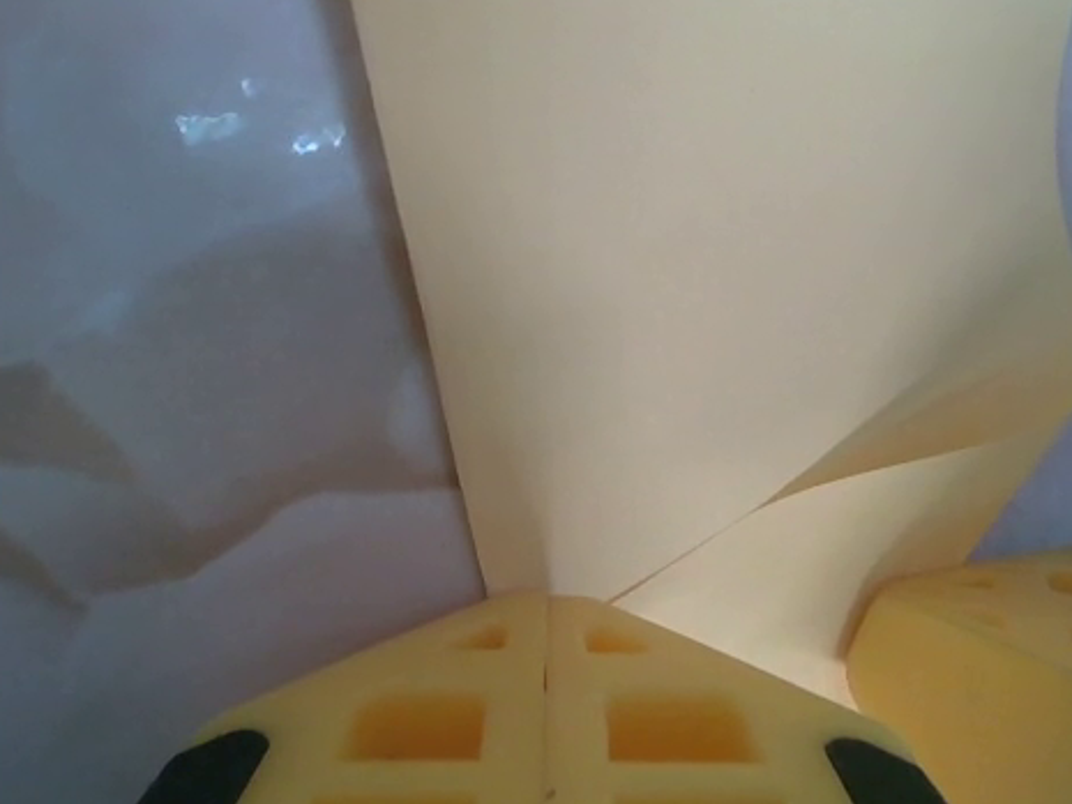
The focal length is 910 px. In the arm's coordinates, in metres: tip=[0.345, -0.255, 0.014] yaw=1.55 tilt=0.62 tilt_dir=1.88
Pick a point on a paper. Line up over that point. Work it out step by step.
Paper: pixel (741, 141)
Going straight down, the gripper lands at: (536, 629)
Offset right in the picture ≈ 0.023 m
Offset up in the picture ≈ 0.049 m
Picture right, in the arm's axes = (cos(yaw), sin(yaw)) = (cos(1.55), sin(1.55)) = (0.021, 1.000)
Picture up, in the arm's axes = (-sin(yaw), cos(yaw)) = (-1.000, 0.021)
Move = offset right · picture right + offset up · picture up = 0.023 · (0.021, 1.000) + 0.049 · (-1.000, 0.021) = (-0.049, 0.024) m
New position = tip + move = (0.345, -0.255) + (-0.049, 0.024) = (0.296, -0.231) m
Length of the move = √((-0.049)² + 0.024²) = 0.055 m
Lined up to begin with (within 0.02 m)? 0.055 ≥ 0.02, so no
